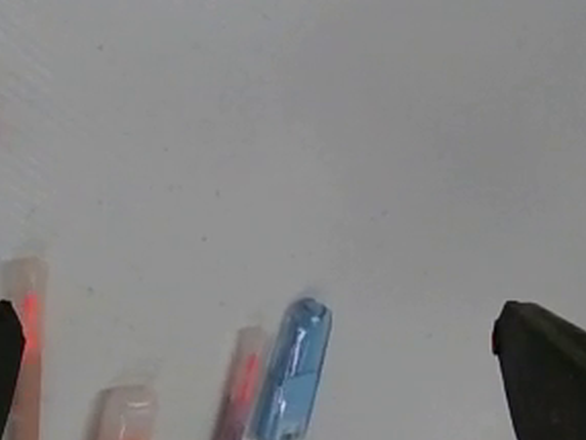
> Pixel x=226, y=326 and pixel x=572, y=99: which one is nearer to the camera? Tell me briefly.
Pixel x=226, y=326, I think.
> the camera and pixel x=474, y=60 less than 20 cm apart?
No
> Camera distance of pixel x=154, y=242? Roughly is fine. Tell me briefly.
Somewhere near 32 cm.
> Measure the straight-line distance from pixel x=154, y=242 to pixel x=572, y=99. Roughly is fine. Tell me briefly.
Somewhere around 24 cm.
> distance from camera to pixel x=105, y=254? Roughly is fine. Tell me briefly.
The camera is 31 cm from pixel x=105, y=254.
